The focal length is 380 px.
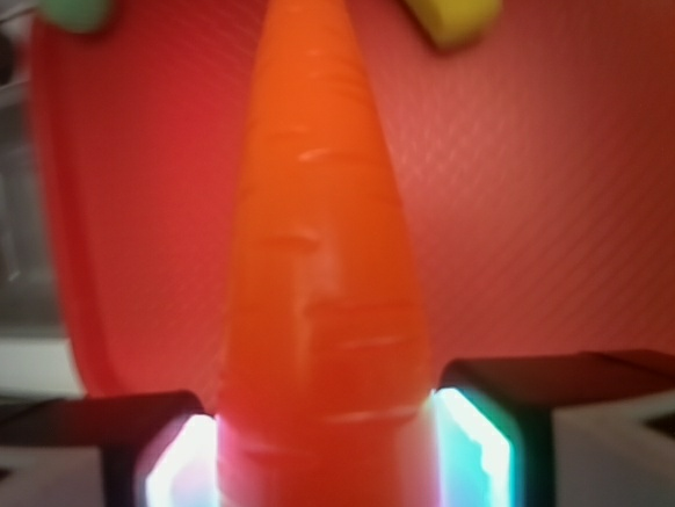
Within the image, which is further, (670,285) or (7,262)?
(7,262)

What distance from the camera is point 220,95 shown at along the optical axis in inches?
8.25

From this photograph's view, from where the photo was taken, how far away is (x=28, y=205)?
0.256m

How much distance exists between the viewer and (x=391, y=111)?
0.201 m

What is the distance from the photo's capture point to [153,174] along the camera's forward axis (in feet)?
0.730

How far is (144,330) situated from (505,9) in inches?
10.76

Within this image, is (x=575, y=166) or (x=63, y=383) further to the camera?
(x=63, y=383)

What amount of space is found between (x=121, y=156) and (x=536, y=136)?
0.762 feet

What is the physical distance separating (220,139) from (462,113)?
13.0cm

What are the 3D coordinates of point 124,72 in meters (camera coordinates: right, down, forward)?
(-0.124, -0.106, 0.214)

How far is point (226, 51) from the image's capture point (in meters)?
0.205

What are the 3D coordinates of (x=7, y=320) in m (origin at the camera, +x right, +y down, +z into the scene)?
(-0.265, 0.053, 0.279)

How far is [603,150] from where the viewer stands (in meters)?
0.188

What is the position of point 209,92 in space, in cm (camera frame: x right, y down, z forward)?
(-7.1, -9.0, 21.0)

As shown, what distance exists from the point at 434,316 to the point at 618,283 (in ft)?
0.323

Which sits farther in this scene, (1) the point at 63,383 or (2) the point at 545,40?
(1) the point at 63,383

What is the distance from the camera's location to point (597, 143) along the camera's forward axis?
0.615ft

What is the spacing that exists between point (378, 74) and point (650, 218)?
158 mm

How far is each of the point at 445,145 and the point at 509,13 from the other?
70 millimetres

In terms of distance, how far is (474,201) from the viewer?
0.663 ft

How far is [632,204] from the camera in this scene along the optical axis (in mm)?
190
